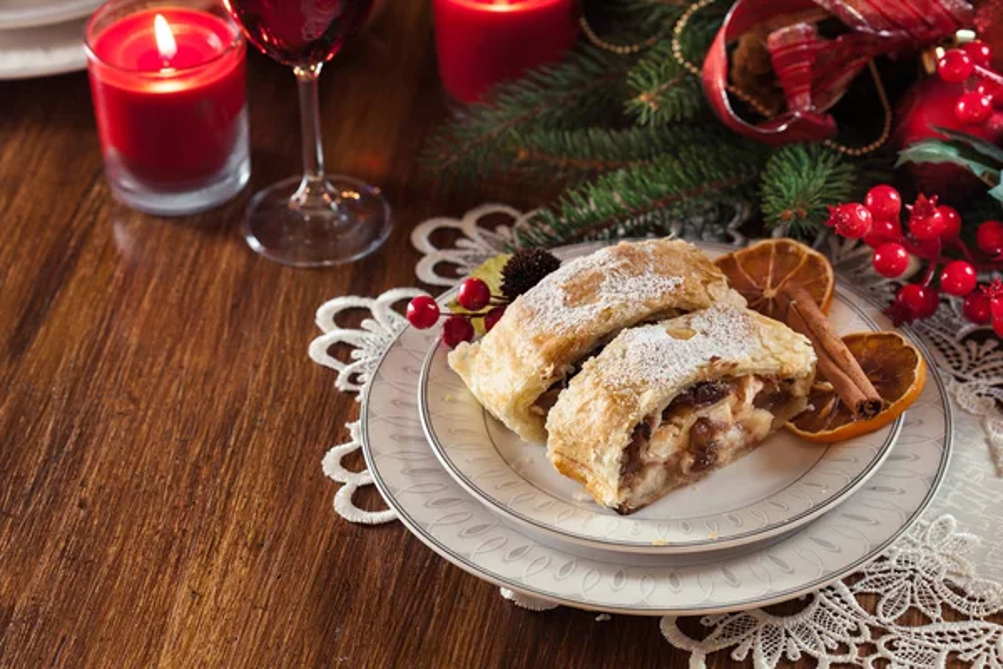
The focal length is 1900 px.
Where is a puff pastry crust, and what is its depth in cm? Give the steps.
Location: (580, 323)
Edges: (470, 390), (701, 253)
Size in pixels = sqrt((701 - 470)**2 + (390 - 253)**2) = 269 px
True size ~ 12.0 cm
Depth = focal length * true size / size in pixels = 1900 * 12.0 / 269 = 84.8 cm
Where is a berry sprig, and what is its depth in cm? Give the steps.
Location: (926, 250)
Edges: (840, 204), (1002, 301)
Size in pixels = sqrt((1002 - 840)**2 + (301 - 204)**2) = 189 px
True size ~ 9.0 cm
Depth = focal length * true size / size in pixels = 1900 * 9.0 / 189 = 90.5 cm
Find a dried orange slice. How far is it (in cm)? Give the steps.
Location: (885, 378)
Edges: (801, 437), (916, 350)
Size in pixels = sqrt((916 - 801)**2 + (437 - 350)**2) = 144 px
True size ~ 6.5 cm
Depth = focal length * true size / size in pixels = 1900 * 6.5 / 144 = 85.8 cm
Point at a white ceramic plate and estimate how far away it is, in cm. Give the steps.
Location: (637, 571)
Edges: (381, 490), (903, 531)
Size in pixels = sqrt((903 - 381)**2 + (531 - 490)**2) = 524 px
True size ~ 22.3 cm
Depth = focal length * true size / size in pixels = 1900 * 22.3 / 524 = 80.9 cm
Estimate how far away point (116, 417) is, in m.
0.91
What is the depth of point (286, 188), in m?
1.05
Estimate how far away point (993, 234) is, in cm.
91.1
